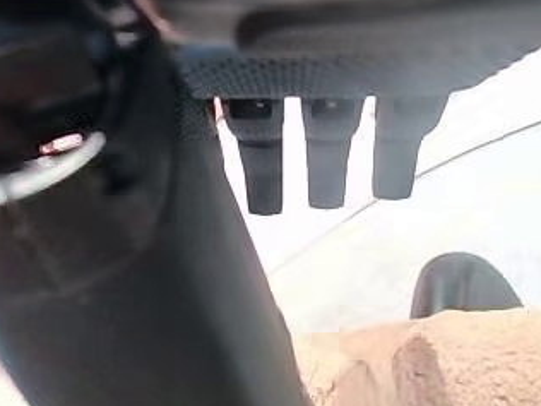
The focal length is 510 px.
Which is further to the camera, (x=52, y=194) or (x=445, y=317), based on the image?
(x=445, y=317)

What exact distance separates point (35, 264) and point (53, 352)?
13 mm

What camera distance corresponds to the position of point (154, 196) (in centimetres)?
6.3

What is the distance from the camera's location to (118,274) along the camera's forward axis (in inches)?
2.47

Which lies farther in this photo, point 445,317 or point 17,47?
point 445,317

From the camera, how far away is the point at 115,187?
0.197 feet

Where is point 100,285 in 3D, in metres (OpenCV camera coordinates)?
(-0.021, 0.010, 0.062)

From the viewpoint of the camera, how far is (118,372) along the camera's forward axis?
6.8 centimetres

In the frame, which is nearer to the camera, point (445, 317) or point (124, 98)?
point (124, 98)

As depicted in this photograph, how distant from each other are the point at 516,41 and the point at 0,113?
6.1 cm

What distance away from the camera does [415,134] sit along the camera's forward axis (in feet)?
0.370

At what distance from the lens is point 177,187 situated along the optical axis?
66 mm

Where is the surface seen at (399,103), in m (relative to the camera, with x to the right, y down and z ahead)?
(0.023, -0.018, 0.095)

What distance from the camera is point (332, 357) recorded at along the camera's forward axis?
0.941ft

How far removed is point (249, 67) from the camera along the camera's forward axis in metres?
0.067

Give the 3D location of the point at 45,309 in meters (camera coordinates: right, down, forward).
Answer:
(-0.027, 0.013, 0.062)

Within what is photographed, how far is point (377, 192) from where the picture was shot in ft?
0.431

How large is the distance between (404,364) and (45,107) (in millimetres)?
224

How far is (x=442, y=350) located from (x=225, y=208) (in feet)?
0.634
